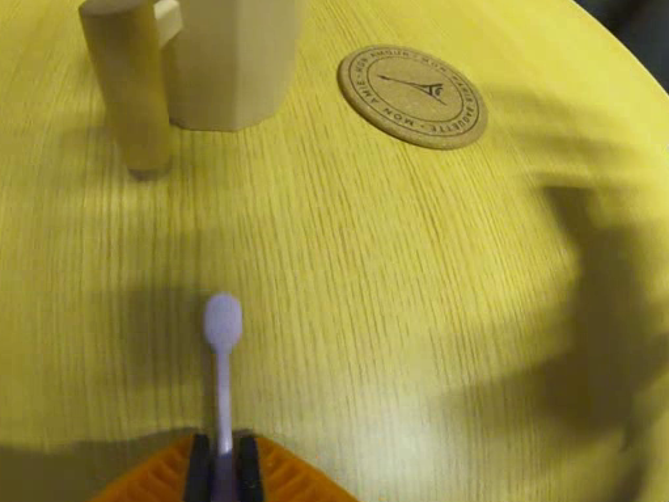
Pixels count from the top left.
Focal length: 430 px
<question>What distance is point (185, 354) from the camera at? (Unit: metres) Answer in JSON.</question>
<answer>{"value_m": 0.143}</answer>
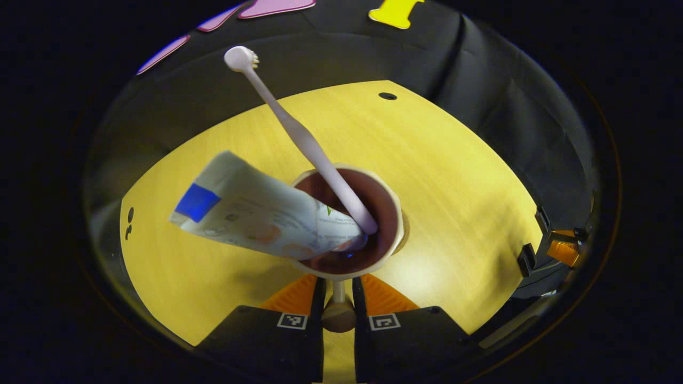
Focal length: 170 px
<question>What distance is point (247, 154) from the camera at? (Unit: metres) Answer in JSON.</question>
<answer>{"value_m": 0.278}</answer>
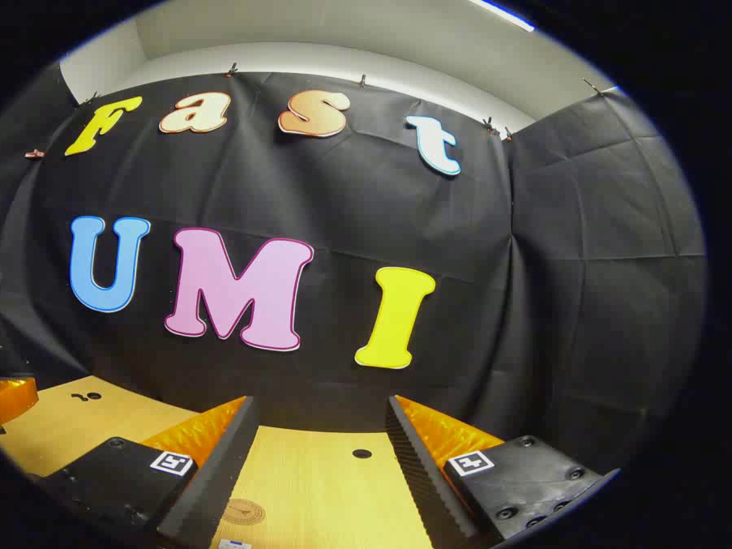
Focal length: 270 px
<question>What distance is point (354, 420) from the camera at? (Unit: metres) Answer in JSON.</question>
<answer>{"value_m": 0.672}</answer>
